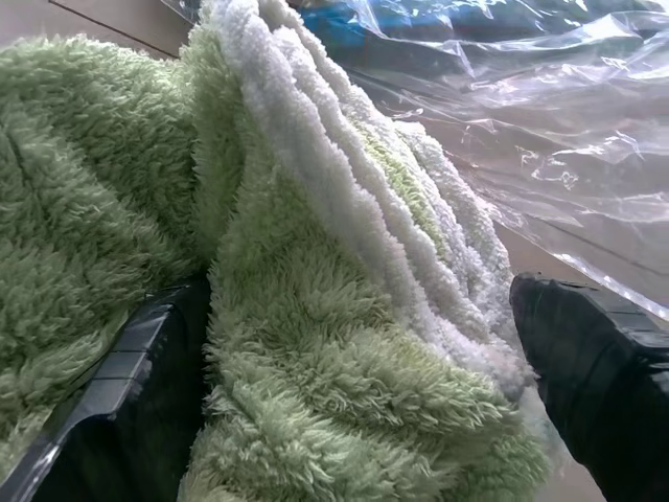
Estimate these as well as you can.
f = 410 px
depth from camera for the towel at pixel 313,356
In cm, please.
approx. 7.3 centimetres
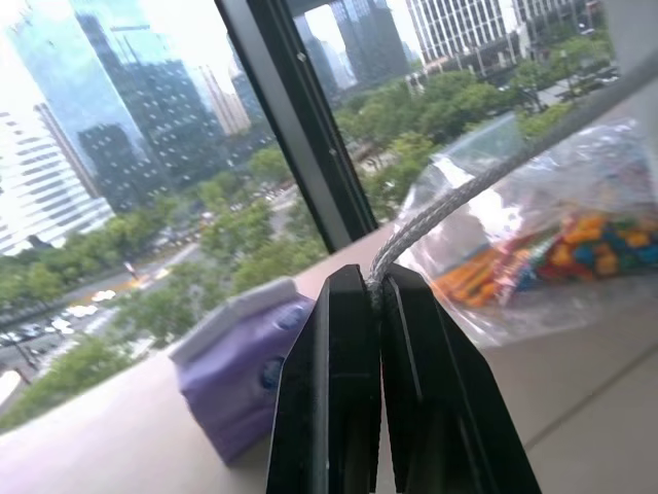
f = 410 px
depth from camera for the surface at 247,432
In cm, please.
approx. 30.5 centimetres
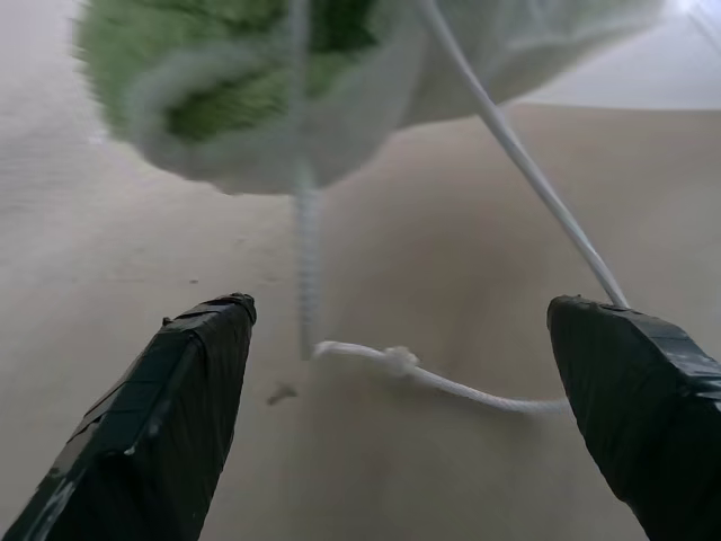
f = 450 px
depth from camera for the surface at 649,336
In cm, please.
approx. 7.0 centimetres
